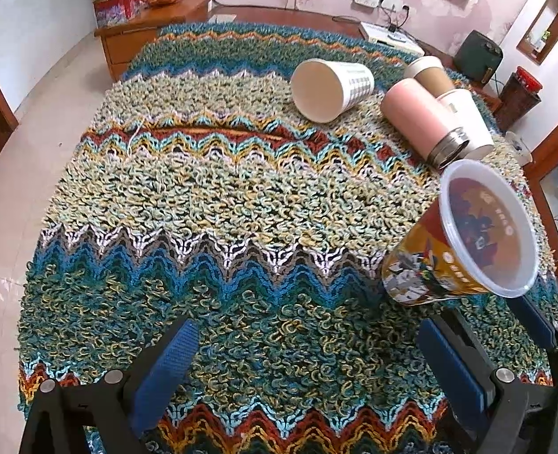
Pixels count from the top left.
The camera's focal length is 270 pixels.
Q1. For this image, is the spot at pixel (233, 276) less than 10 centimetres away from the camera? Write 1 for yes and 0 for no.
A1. 0

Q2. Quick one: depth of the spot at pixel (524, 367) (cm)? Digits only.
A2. 17.9

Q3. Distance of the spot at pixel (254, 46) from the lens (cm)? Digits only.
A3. 37.5

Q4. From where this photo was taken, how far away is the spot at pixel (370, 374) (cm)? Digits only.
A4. 18.1

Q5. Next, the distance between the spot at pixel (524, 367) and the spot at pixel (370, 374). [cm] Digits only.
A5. 20.6

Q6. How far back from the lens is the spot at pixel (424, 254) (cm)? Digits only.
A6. 14.8

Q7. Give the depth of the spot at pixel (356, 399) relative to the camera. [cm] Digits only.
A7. 17.0

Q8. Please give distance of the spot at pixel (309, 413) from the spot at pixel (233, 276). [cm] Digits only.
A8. 12.2

